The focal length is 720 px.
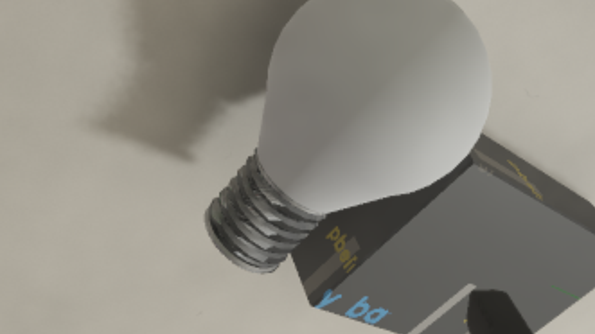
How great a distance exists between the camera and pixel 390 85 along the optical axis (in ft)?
0.489

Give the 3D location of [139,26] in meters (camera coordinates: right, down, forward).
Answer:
(-0.039, -0.035, 0.174)

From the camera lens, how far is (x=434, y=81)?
0.493 feet

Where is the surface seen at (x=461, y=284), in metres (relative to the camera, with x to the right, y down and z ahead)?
(0.054, 0.039, 0.246)

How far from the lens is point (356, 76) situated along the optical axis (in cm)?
15.0

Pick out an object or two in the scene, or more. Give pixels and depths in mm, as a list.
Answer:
- box [461,250]: 232 mm
- bulb [355,114]: 151 mm

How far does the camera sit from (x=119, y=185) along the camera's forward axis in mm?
209

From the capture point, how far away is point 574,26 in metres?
0.220

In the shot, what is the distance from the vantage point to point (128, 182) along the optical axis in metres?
0.209

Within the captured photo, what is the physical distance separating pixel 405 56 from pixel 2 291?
0.151 m

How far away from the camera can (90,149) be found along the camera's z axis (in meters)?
0.196

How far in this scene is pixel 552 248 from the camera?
24.8cm
